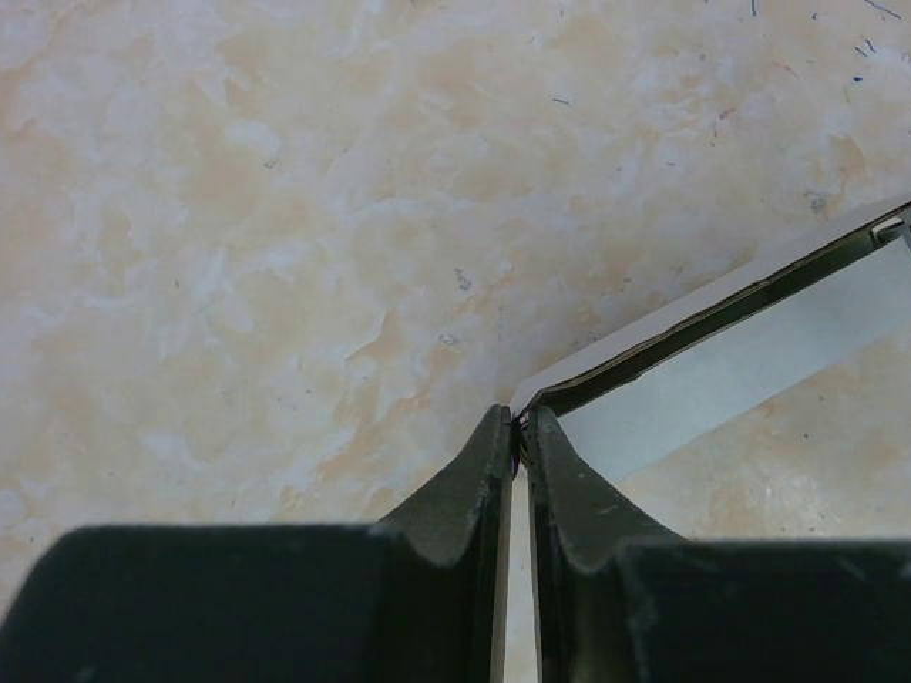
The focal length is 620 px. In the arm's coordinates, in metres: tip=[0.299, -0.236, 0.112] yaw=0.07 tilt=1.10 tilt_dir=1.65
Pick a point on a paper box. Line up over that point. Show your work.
Paper box: at (746, 349)
Going straight down, the gripper lands at: (524, 445)
Error right in the picture ≈ 0.062 m
Error up in the picture ≈ 0.021 m
Picture right, in the arm's axes = (cos(yaw), sin(yaw)) = (cos(0.07), sin(0.07)) = (0.998, 0.070)
Picture up, in the arm's axes = (-sin(yaw), cos(yaw)) = (-0.070, 0.998)
Move = error right × picture right + error up × picture up = 0.062 × (0.998, 0.070) + 0.021 × (-0.070, 0.998) = (0.060, 0.025) m
New position = tip + move = (0.299, -0.236) + (0.060, 0.025) = (0.359, -0.211) m
Length of the move = √(0.060² + 0.025²) = 0.065 m
Lined up before moving (within 0.02 m)? 0.065 ≥ 0.02, so no
